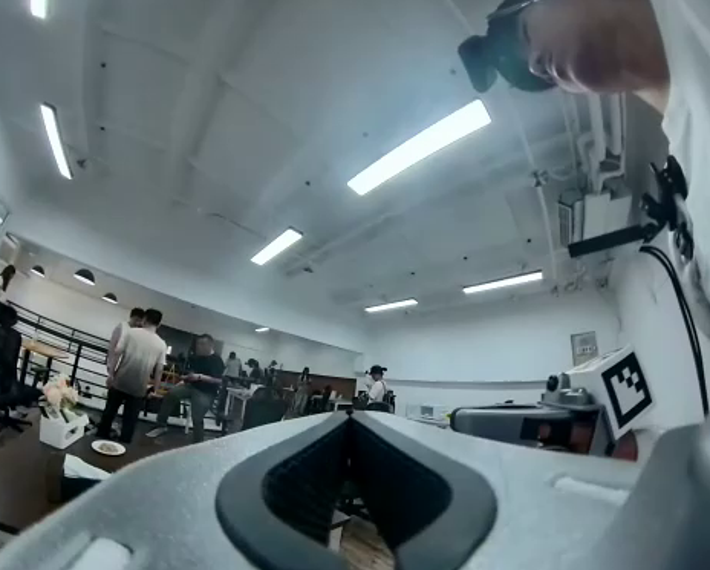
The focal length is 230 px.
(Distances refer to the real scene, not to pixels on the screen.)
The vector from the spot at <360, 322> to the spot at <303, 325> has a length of 5.8 ft.
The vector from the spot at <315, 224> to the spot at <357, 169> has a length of 4.1 ft.
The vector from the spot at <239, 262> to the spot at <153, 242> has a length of 5.1 ft.
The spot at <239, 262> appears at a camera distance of 13.7 ft.
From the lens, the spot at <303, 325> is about 16.1 ft away.
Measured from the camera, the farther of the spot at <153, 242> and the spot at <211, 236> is the spot at <211, 236>.
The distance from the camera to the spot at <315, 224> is 11.8 ft.
